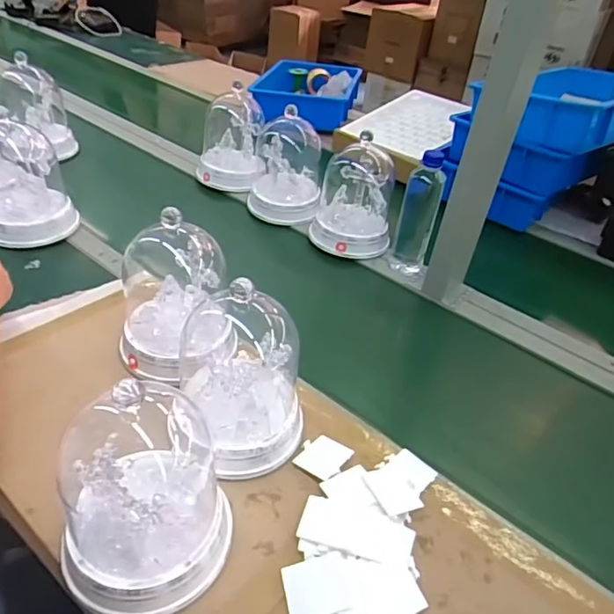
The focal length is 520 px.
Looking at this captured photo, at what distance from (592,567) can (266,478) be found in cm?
86.8

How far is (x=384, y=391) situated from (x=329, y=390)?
0.135 metres

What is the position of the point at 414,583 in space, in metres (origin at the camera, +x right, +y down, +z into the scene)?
(0.101, 0.260, 0.485)

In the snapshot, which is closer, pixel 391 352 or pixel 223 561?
pixel 223 561

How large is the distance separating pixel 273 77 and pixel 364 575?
155.3 cm

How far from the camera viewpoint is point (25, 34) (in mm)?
2382

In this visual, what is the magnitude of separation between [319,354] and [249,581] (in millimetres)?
714

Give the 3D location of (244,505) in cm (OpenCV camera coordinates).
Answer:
(-6.6, 20.8, 54.1)

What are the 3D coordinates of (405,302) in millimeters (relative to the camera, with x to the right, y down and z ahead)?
(187, -9, 974)

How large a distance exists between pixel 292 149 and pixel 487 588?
81.4 cm

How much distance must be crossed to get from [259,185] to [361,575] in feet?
2.535

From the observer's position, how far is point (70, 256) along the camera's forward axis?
0.889 metres

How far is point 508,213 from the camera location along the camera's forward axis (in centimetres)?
111.0

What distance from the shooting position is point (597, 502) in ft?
3.224

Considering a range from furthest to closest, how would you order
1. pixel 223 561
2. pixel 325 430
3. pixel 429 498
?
pixel 325 430
pixel 429 498
pixel 223 561

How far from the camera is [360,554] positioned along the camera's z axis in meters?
0.493

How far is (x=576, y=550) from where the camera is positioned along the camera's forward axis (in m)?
1.078

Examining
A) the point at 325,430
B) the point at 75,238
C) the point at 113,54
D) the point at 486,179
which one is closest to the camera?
the point at 325,430

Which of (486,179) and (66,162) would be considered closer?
(486,179)

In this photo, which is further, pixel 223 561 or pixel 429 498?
pixel 429 498

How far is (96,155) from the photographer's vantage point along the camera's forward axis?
4.065 feet

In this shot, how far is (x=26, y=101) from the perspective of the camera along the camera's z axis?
110.3cm

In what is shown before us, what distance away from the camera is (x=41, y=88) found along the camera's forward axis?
3.693 ft
